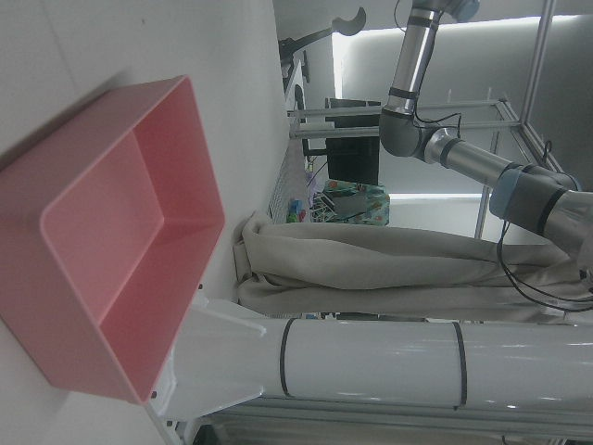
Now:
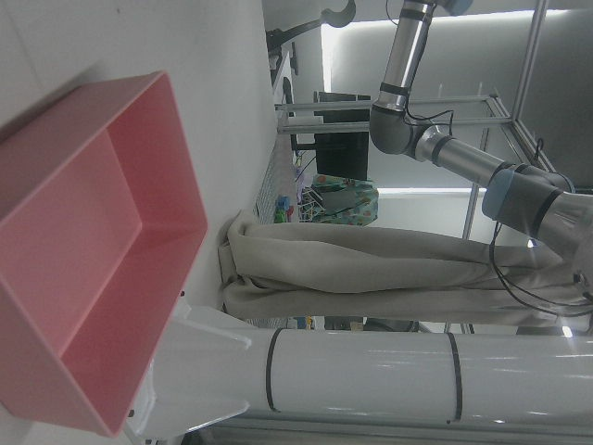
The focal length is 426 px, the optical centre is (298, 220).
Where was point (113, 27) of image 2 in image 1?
[139, 36]
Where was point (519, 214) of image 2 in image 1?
[525, 212]
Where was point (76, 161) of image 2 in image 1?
[107, 158]
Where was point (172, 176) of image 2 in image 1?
[193, 173]
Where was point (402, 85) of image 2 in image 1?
[410, 90]
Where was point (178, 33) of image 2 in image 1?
[196, 42]
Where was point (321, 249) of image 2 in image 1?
[332, 248]
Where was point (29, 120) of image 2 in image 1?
[67, 120]
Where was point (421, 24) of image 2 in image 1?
[428, 31]
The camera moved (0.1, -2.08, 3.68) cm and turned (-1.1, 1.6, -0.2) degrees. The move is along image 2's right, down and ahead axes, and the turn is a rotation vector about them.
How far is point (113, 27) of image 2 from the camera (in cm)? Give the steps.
In image 1: (139, 36)
Lens distortion: small
Without the rotation = (139, 36) rotated by (1.1, -1.6, 0.2) degrees = (125, 24)
Parallax in x = 125 - 113 = 12 px
Pixels from centre = 125 - 298 = -173 px
Depth = (focal length * move right - pixels from centre * move ahead) / parallax = (426 * 0.1 - (-173) * 3.68) / 12 = (42.6 - (-636.64)) / 12 = 679.24 / 12 = 56.6 cm
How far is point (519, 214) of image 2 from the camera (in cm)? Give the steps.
In image 1: (525, 212)
Lens distortion: small
Without the rotation = (525, 212) rotated by (1.1, -1.6, 0.2) degrees = (510, 205)
Parallax in x = 510 - 519 = -9 px, too small to triangulate
Estimated depth ~ 90.8 cm
